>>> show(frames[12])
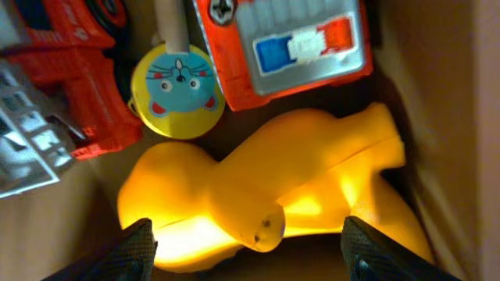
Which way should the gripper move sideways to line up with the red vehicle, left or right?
left
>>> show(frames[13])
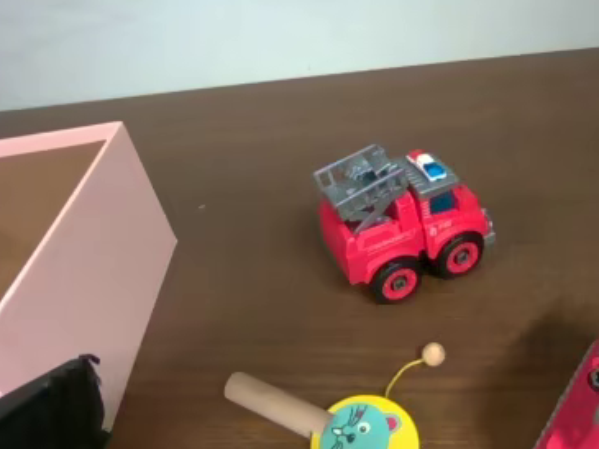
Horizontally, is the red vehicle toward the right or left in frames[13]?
right
